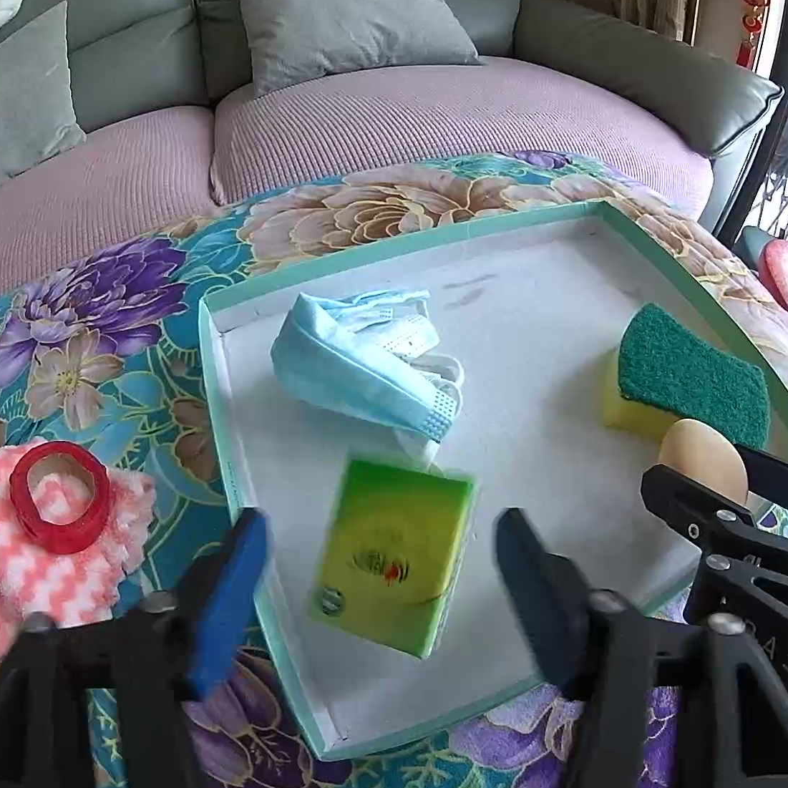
How wide do my fingers need to spread to hold the green tissue pack? [inches]
approximately 1.5 in
How far would I have to move to get from the floral cloth at (87, 355) to the green tissue pack at (389, 565) in a straight line? [inches]
approximately 10.0 in
Guess how far the green tissue pack is from the lens. [inches]
approximately 4.5 in
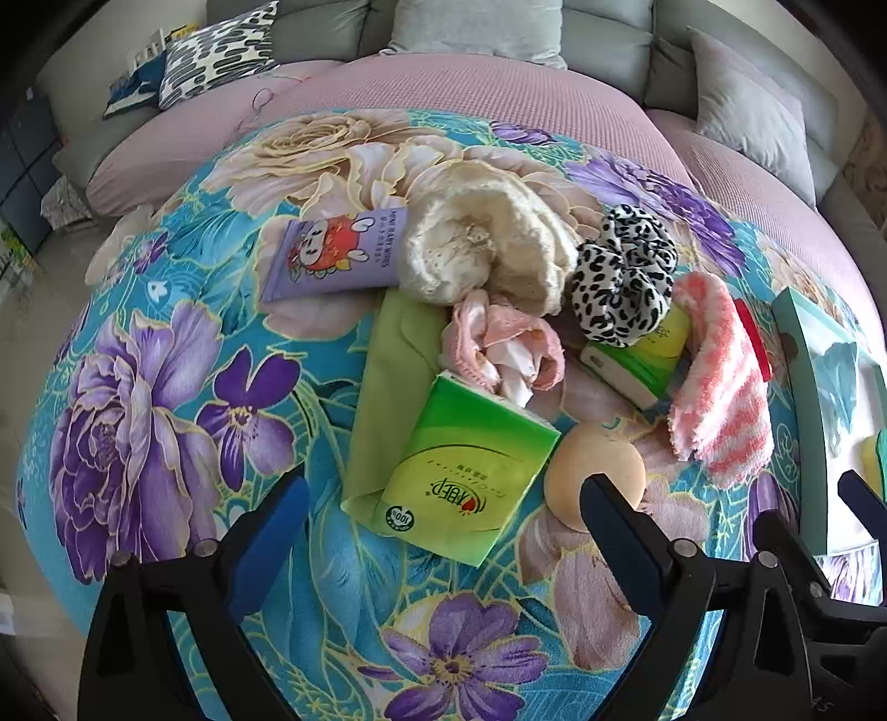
How far would I have to move to get from the floral blanket at (183, 394) to the leopard-print scrunchie at (623, 279) in a straight line? [inches]
approximately 9.4 in
Guess how far the green tissue pack is from the lens. [inches]
approximately 4.4 in
